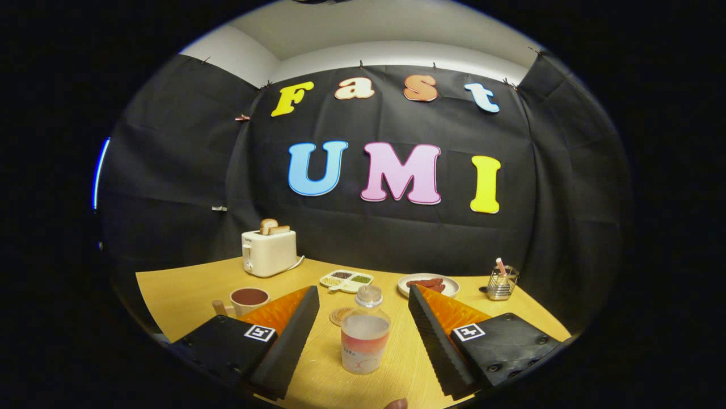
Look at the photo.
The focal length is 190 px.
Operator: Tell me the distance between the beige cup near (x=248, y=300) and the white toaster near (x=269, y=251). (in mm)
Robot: Approx. 307mm
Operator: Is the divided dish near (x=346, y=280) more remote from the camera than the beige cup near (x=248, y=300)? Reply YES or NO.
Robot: YES
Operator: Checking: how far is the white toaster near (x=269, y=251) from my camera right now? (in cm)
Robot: Approx. 54.2cm
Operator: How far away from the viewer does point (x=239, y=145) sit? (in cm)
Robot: Approx. 95.1cm
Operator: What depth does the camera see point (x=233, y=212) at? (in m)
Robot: Approx. 0.933m
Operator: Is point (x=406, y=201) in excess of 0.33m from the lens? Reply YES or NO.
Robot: YES
